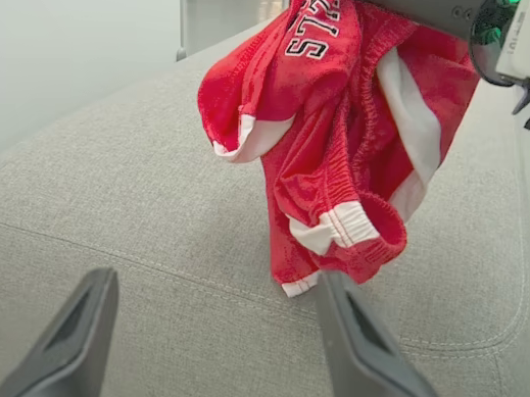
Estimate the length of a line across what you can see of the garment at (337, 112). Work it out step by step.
True span ≈ 14.6 cm
Endpoints: (221, 60), (441, 159)
Span in the image = √((441 - 221)² + (159 - 60)²) = 241 px
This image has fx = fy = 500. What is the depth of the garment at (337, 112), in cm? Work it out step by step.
Depth = focal length × true span / span in the image = 500 × 14.6 / 241 = 30.3 cm
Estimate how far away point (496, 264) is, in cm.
38.1
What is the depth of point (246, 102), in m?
0.30
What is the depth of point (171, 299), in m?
0.38
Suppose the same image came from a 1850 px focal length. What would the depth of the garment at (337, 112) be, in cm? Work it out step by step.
Depth = focal length × true span / span in the image = 1850 × 14.6 / 241 = 112.1 cm
